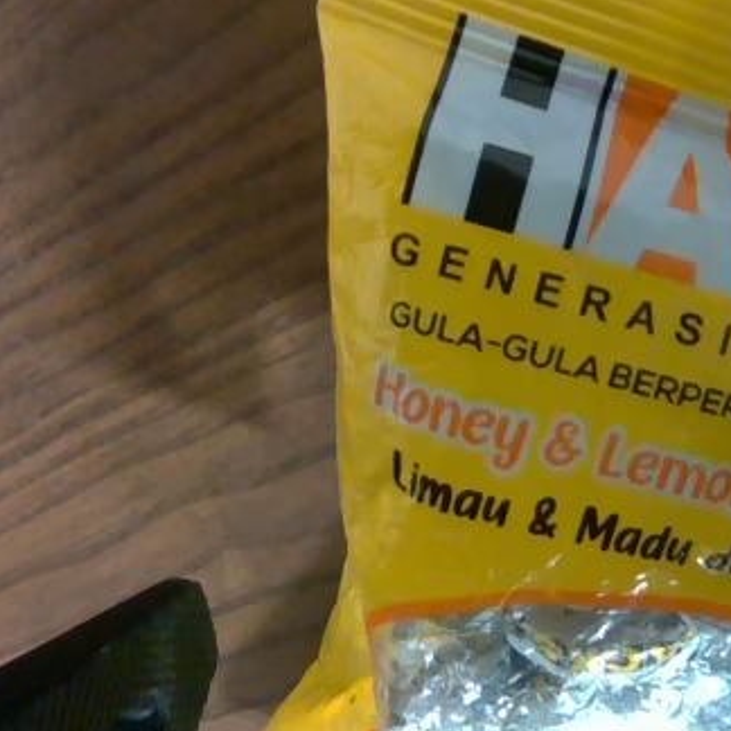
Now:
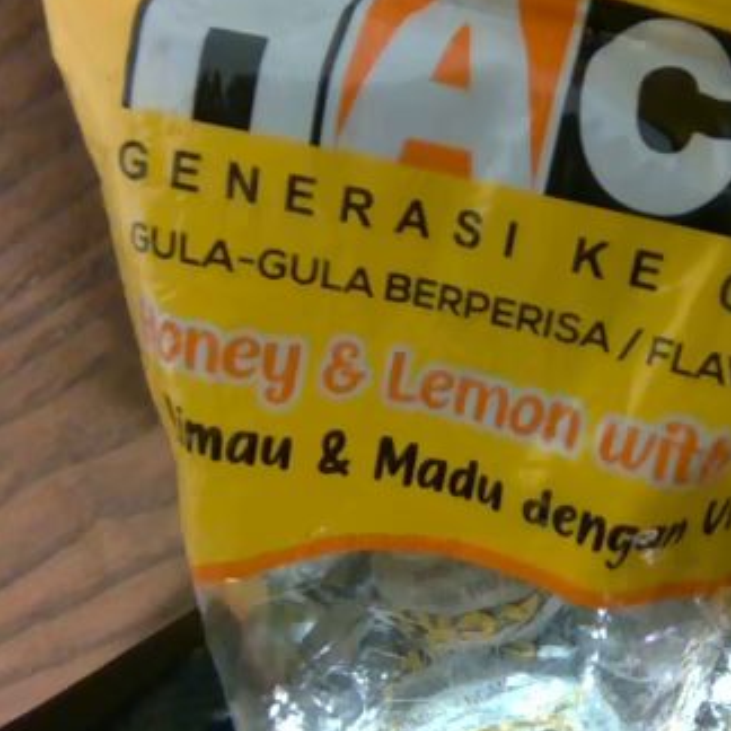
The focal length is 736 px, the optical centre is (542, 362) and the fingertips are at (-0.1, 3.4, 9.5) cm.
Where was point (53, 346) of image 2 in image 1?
[214, 390]
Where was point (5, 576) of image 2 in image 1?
[127, 595]
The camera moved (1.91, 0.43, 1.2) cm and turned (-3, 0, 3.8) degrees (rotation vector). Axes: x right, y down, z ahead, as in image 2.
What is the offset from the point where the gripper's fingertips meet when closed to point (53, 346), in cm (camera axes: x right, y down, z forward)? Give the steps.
Same point in image 1: (214, 390)
Lens distortion: small
Corrected for the turn = (214, 390) rotated by (3, 0, -3.8) degrees = (216, 373)
Shift in x = 216 − 53 = 163 px
Pixels from centre = 216 − 542 = -326 px
Depth = (focal length × move right − pixels from centre × move ahead) ÷ shift = (736 × 1.91 − (-326) × 1.2) ÷ 163 = (1405.76 − (-391.2)) ÷ 163 = 1796.96 ÷ 163 = 11.0 cm
Right of the camera = (x − centre x) × depth ÷ focal length = (53 − 542) × 11.0 ÷ 736 = -7.3 cm
Down from the camera = (y − centre y) × depth ÷ focal length = (346 − 362) × 11.0 ÷ 736 = -0.2 cm
From the fingertips = (right, down, depth) − fingertips = (-7.3, -0.2, 11.0) − (-0.1, 3.4, 9.5) = (-7.2, -3.6, 1.5) cm
Is that point where the fingertips would close? no
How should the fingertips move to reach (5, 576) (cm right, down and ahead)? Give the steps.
Same point in image 1: (127, 595)
Lens distortion: small
Corrected for the turn = (127, 595) rotated by (3, 0, -3.8) degrees = (148, 580)
Shift in x = 148 − 5 = 143 px
Pixels from centre = 148 − 542 = -394 px
Depth = (focal length × move right − pixels from centre × move ahead) ÷ shift = (736 × 1.91 − (-394) × 1.2) ÷ 143 = (1405.76 − (-472.8)) ÷ 143 = 1878.56 ÷ 143 = 13.1 cm
Right of the camera ≈ -9.7 cm
Down from the camera ≈ 3.9 cm
From the fingertips = (right, down, depth) − fingertips = (-9.7, 3.9, 13.1) − (-0.1, 3.4, 9.5) = (-9.6, 0.5, 3.6) cm
Is that point where the fingertips would close? no
